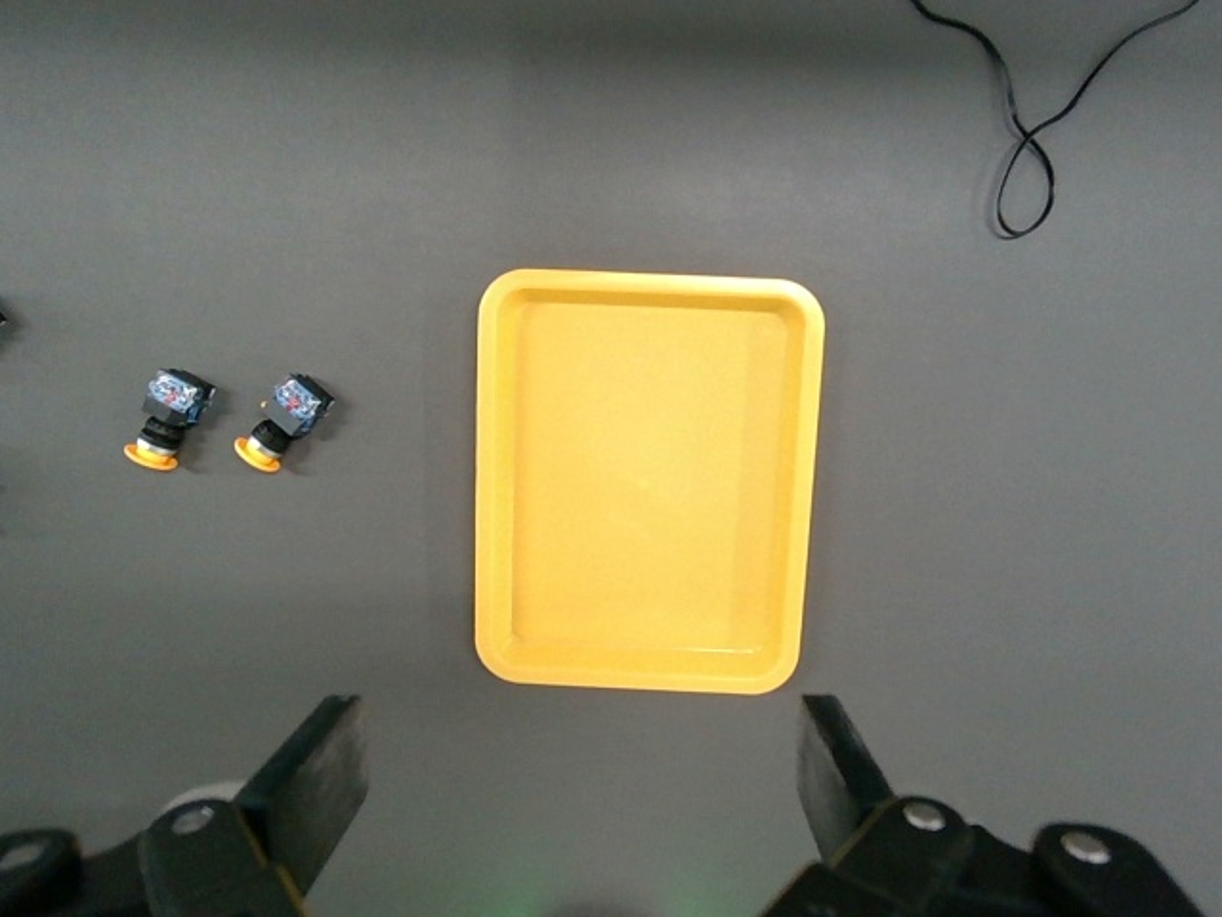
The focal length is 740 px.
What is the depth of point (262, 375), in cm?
61.1
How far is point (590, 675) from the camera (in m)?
0.608
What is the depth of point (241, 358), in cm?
61.0
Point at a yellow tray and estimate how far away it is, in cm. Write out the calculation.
Position in the image: (652, 400)
Endpoints: (635, 686), (653, 275)
Apparent size = sqrt((653 - 635)^2 + (686 - 275)^2) = 411 px
Actual size ≈ 33.0 cm
Depth = focal length * actual size / apparent size = 740 * 33.0 / 411 = 59.4 cm
